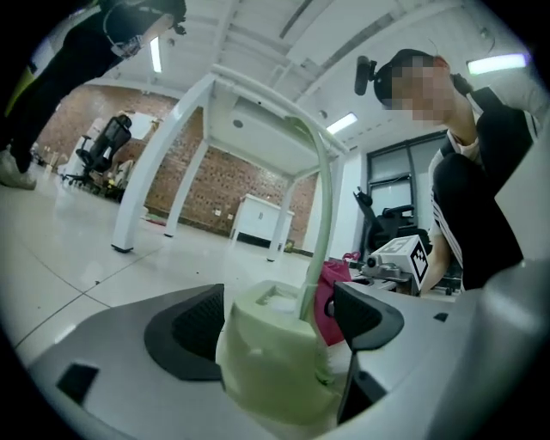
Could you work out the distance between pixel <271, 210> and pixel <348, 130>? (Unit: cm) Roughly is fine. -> 261 cm
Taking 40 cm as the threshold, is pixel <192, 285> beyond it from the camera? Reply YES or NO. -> NO
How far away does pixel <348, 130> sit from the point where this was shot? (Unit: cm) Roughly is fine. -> 246 cm
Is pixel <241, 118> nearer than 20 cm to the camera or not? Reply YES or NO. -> NO
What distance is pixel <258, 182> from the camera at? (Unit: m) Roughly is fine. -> 2.76 m
